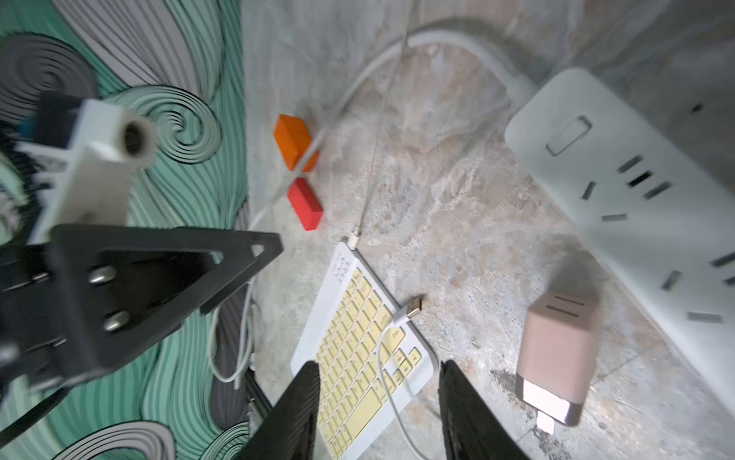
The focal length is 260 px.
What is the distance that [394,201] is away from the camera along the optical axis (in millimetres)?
211

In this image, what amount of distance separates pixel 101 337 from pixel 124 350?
10mm

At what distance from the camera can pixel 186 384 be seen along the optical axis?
525 millimetres

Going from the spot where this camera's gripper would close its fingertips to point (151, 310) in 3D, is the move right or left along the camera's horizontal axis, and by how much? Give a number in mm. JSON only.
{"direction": "left", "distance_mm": 116}

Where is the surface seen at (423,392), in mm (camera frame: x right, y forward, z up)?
(40, 211, -126)

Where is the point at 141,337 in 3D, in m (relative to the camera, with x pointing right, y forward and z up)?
(-0.112, 0.124, -0.050)

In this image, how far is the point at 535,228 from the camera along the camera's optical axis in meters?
0.143

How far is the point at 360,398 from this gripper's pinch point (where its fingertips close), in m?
0.213

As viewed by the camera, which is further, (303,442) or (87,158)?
(87,158)

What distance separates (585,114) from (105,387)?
2.345 ft

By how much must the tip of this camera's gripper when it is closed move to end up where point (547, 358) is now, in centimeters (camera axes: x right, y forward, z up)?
(7.9, 2.3, -0.5)

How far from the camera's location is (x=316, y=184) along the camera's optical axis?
11.25 inches

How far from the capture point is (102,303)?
12.1 cm

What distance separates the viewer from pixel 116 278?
125 millimetres

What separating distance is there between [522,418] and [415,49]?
237mm

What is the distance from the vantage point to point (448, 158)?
174 mm

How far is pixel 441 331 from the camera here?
19.3 centimetres

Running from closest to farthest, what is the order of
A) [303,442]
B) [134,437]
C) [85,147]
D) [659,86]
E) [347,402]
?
[303,442] < [659,86] < [85,147] < [347,402] < [134,437]

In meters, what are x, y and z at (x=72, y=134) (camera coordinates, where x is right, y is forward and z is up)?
(-0.171, 0.146, 0.049)

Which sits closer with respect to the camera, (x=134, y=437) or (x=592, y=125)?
(x=592, y=125)

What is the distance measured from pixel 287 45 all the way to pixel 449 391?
352 millimetres

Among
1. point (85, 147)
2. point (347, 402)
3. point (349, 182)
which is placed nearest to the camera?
point (85, 147)

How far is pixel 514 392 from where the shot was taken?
0.528 feet

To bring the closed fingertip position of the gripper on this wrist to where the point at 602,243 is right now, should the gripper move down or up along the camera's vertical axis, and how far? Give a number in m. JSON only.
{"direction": "up", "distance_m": 0.044}

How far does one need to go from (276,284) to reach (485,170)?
34.7 cm

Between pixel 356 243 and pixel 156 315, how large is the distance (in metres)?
0.152

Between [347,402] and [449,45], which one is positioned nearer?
[449,45]
